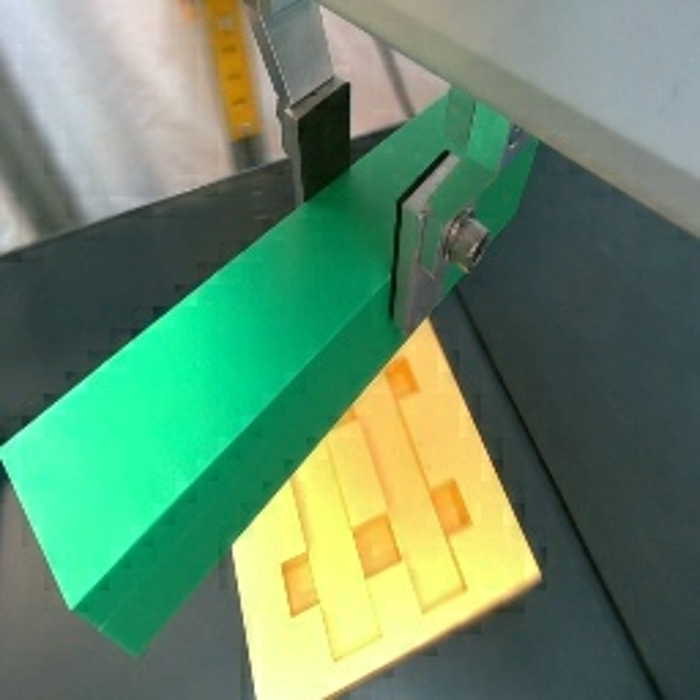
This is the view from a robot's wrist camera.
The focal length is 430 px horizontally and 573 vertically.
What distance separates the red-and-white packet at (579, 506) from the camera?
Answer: not in this picture
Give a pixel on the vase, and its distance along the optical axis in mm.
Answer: vase not visible
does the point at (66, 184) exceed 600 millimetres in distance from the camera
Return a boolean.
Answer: false
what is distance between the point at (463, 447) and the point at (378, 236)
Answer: ~269 millimetres
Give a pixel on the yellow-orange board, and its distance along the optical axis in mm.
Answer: (381, 548), 367 millimetres
